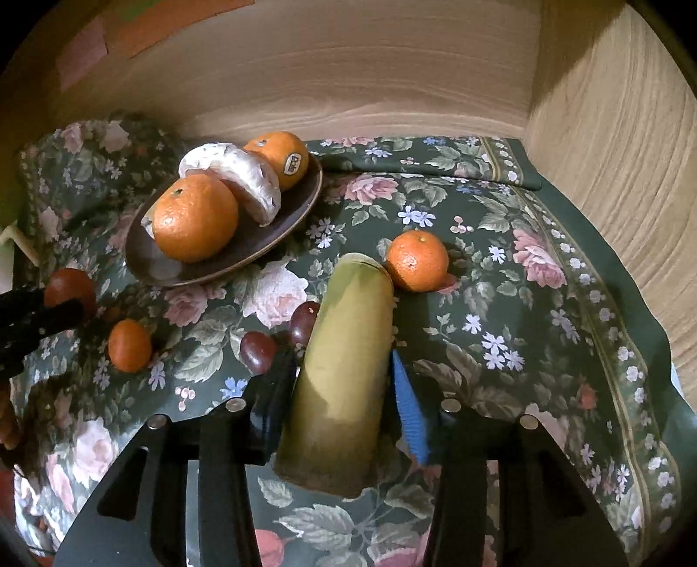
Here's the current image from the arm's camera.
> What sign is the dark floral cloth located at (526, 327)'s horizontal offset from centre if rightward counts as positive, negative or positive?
positive
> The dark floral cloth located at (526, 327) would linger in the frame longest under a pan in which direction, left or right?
right
